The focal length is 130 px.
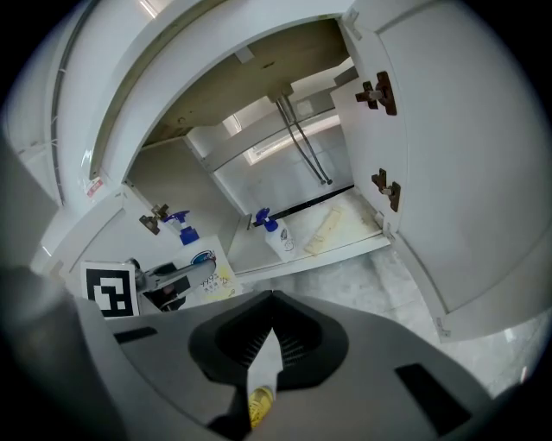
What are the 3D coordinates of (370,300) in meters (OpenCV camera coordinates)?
(0.325, 0.274, 0.349)

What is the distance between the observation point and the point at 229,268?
0.244 meters

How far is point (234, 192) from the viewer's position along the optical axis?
0.712 m

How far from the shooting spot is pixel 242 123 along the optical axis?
546mm

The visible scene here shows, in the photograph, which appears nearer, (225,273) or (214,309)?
(214,309)

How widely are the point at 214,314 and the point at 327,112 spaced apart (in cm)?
74.5

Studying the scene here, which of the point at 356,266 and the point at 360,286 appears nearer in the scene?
the point at 360,286

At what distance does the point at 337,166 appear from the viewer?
615mm

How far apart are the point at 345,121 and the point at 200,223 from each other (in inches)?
22.59

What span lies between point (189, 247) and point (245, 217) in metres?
0.506

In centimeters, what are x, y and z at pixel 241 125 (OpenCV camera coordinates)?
(-16.7, -46.5, 55.2)

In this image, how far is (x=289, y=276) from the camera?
0.569 metres

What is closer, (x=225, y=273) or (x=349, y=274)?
(x=225, y=273)

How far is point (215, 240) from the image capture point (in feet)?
0.738

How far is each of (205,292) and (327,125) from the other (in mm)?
742

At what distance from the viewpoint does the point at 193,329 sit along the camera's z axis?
43 millimetres

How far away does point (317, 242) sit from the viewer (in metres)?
0.357

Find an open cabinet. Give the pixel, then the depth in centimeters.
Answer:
[250,248], 49.1 centimeters

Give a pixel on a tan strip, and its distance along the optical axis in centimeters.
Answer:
[326,230], 36.8 centimeters
